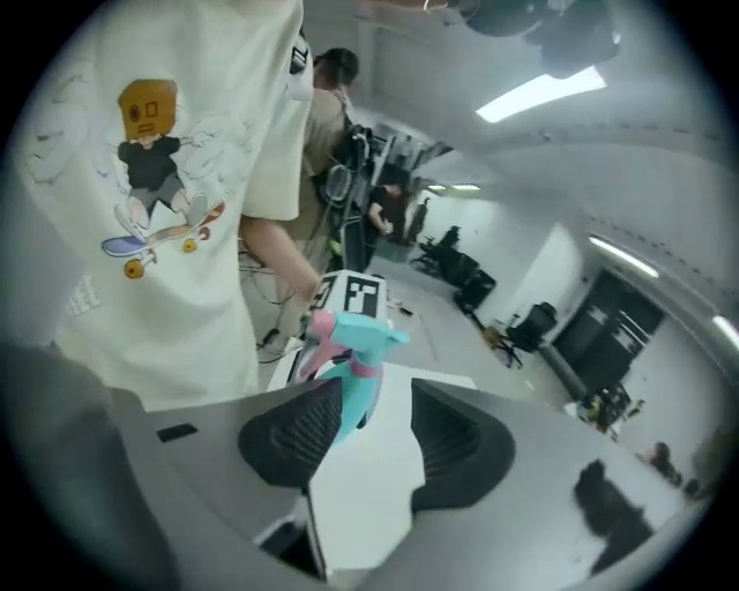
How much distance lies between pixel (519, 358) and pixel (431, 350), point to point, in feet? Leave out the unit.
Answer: 6.3
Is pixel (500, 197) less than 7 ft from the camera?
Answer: no
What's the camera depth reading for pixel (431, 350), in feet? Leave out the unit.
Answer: 7.0
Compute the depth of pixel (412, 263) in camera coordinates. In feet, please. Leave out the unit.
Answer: 13.3
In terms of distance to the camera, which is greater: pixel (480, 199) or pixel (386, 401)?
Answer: pixel (480, 199)
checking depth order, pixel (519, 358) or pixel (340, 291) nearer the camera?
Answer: pixel (340, 291)
